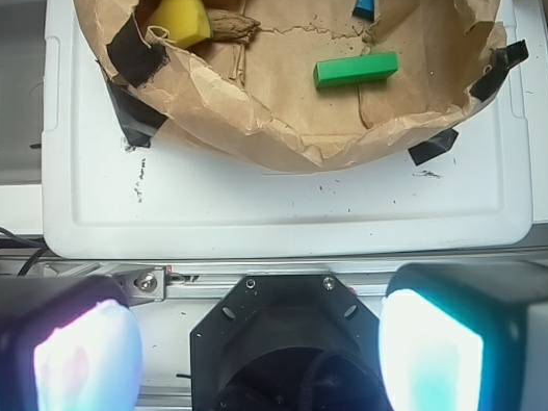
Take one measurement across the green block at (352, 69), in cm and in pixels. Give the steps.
True span ≈ 6.4 cm
Edges: (314, 75), (397, 64)
Span in the image = √((397 - 314)² + (75 - 64)²) = 84 px
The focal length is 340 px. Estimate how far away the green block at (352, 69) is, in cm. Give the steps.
Depth = focal length · true span / span in the image = 340 · 6.4 / 84 = 25.9 cm
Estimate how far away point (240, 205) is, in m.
0.28
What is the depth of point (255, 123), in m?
0.16
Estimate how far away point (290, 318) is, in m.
0.24
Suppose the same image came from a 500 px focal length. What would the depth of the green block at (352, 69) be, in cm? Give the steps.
Depth = focal length · true span / span in the image = 500 · 6.4 / 84 = 38.1 cm
